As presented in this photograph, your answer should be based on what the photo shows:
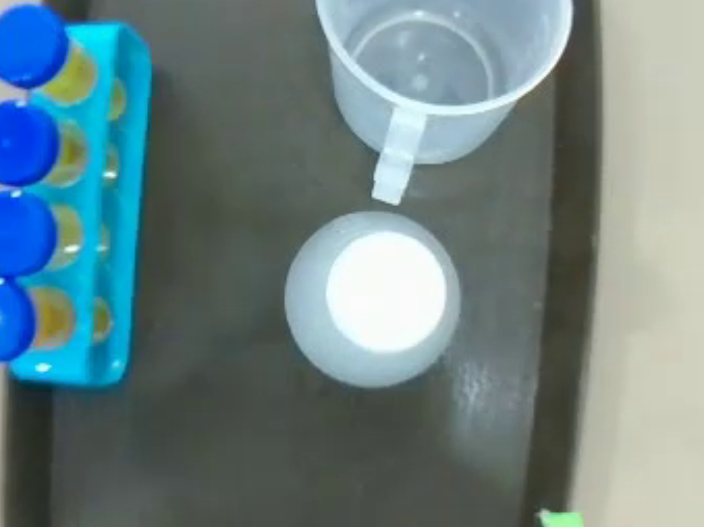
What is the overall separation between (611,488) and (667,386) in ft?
0.20

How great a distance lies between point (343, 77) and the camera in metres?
0.29

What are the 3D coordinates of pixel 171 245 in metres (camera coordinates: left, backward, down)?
(0.092, -0.378, -0.010)

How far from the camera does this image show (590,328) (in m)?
0.35

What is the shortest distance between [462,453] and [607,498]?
0.282 ft

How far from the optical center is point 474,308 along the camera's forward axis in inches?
14.80

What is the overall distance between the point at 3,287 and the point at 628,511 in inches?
12.88

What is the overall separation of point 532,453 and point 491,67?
197 mm

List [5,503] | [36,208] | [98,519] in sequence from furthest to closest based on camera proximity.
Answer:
1. [98,519]
2. [5,503]
3. [36,208]

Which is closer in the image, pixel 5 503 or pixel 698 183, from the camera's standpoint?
pixel 5 503

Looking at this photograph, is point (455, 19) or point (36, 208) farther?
point (455, 19)

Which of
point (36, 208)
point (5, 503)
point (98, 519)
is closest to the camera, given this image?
point (36, 208)

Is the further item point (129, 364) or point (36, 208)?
point (129, 364)

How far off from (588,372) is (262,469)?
17.6 centimetres

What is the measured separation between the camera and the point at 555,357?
0.37 metres

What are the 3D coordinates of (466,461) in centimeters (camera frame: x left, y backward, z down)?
(-6.0, -37.3, 9.9)

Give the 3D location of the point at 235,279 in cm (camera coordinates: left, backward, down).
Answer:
(5.8, -37.7, 0.8)

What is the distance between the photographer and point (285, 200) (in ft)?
1.24

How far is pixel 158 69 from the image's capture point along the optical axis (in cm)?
38.3

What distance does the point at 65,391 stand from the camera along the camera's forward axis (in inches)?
14.78

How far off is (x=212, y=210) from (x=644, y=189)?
22.7 centimetres

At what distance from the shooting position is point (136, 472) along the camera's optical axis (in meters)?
0.37

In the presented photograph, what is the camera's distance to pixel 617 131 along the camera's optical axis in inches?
15.14
